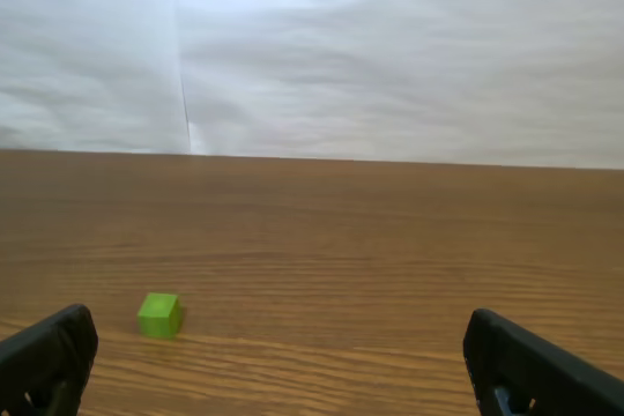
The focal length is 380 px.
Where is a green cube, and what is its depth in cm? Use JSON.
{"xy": [160, 313], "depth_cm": 30.8}
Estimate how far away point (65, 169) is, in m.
0.627
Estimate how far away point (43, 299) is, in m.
0.364
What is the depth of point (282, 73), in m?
0.582
